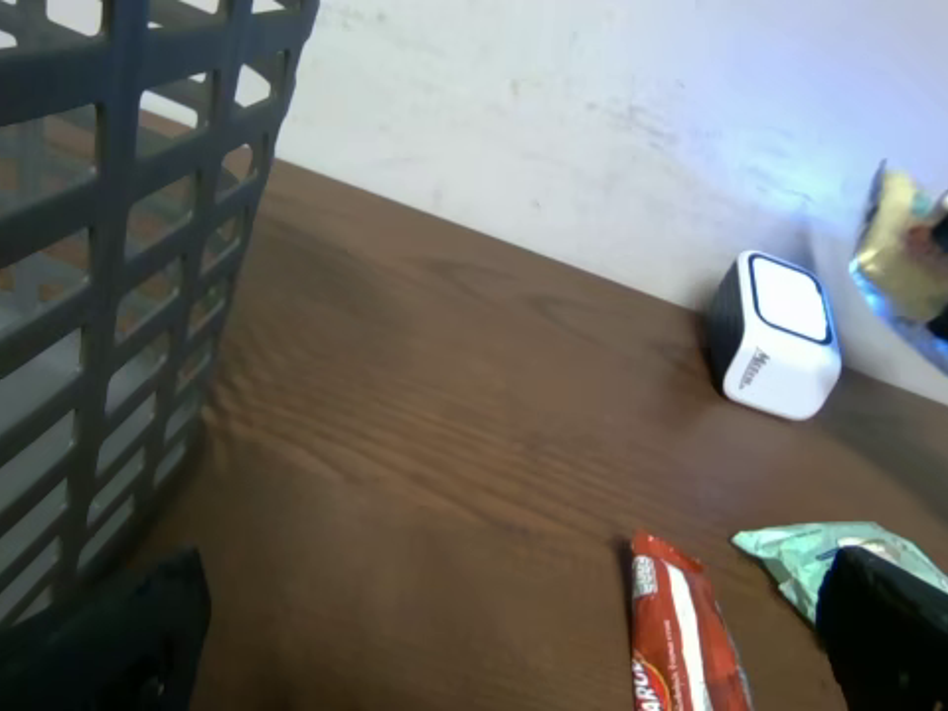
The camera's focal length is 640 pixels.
How far should you strafe to line up with the pale green packet located at (796,550)?
A: 16 centimeters to the left
B: 16 centimeters to the right
B
How much reach is still needed along the approach axis to get level with the pale green packet located at (796,550)?
A: 10 centimeters
B: 41 centimeters
C: 83 centimeters
D: 20 centimeters
D
